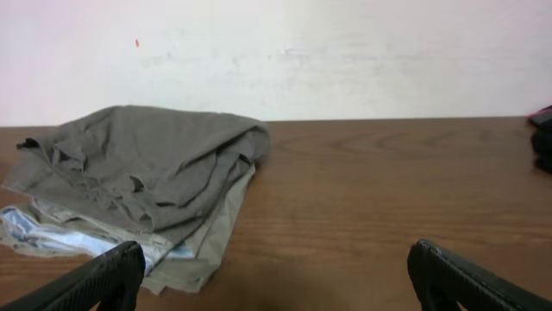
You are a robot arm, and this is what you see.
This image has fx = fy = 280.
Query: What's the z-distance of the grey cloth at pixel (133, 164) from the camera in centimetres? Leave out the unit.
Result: 39.9
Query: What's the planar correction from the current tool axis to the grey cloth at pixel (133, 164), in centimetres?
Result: left: 20.8 / down: 11.5
